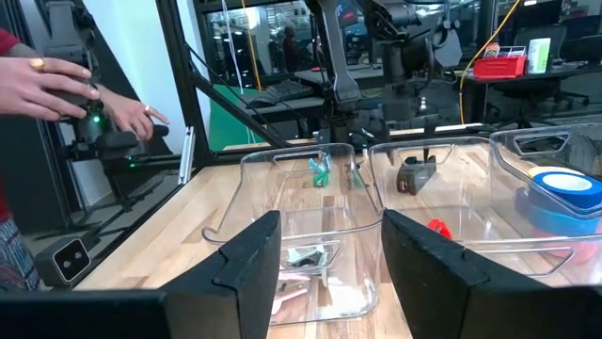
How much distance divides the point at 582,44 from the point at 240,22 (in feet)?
10.75

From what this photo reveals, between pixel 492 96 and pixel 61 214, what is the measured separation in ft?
14.39

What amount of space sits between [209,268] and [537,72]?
3.09m

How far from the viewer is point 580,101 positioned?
3059 millimetres

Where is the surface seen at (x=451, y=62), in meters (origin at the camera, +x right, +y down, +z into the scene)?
(0.233, -0.169, 0.476)

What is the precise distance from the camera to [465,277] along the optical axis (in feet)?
0.20

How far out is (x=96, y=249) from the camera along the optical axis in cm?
43.1

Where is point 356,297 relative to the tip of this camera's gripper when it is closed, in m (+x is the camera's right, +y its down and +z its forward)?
(0.043, 0.110, 0.202)

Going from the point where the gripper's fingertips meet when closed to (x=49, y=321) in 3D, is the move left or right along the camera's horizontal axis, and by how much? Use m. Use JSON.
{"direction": "left", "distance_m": 0.042}

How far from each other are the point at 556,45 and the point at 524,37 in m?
0.25

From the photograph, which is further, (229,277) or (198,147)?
(198,147)

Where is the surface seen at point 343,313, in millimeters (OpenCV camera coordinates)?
(39, 137, 295)

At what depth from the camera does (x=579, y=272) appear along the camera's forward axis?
0.31m

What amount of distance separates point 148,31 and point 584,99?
439.6cm

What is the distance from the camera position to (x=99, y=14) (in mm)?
2863

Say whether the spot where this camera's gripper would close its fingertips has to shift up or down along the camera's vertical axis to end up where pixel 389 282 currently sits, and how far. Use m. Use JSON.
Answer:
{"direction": "down", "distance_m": 0.100}

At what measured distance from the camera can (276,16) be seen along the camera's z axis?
332.6 cm

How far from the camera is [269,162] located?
60.8 centimetres

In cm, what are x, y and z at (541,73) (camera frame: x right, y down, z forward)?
(186.9, -76.0, 237.8)

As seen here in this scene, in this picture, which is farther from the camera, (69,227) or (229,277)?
(69,227)

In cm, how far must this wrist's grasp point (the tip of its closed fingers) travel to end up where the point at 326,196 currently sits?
43.4

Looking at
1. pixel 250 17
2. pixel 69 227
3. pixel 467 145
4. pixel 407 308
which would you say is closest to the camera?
pixel 407 308

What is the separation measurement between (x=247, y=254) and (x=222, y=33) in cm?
378.2

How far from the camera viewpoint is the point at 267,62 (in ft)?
11.48

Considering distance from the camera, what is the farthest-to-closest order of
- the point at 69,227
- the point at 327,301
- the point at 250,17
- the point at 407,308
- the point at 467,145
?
the point at 250,17, the point at 69,227, the point at 467,145, the point at 327,301, the point at 407,308

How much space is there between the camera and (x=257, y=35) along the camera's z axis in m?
3.40

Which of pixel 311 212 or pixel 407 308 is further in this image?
pixel 311 212
